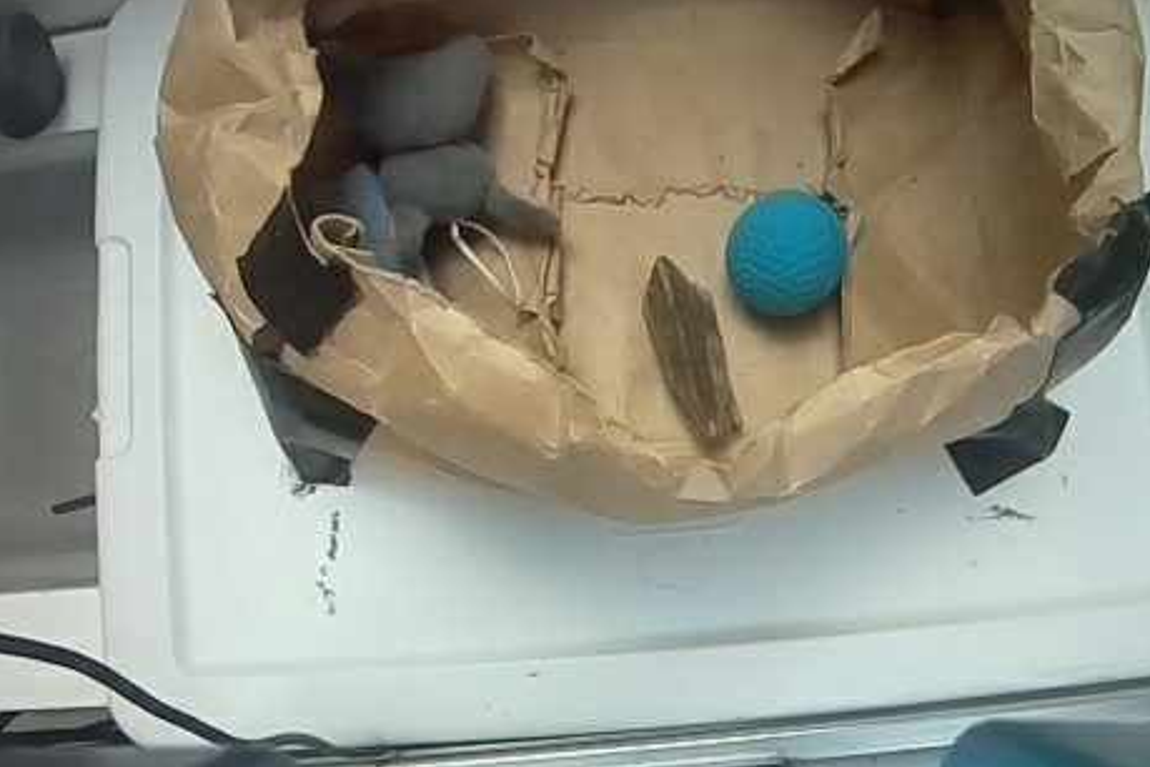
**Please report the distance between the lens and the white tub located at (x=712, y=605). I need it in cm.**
28.7 centimetres

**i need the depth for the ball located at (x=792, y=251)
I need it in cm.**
26.2 centimetres

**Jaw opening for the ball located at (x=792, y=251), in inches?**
1.6 inches

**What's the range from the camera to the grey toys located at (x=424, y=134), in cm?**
26.7 centimetres

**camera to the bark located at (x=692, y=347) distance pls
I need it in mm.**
280 millimetres

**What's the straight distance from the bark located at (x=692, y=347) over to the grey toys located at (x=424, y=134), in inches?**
4.4 inches

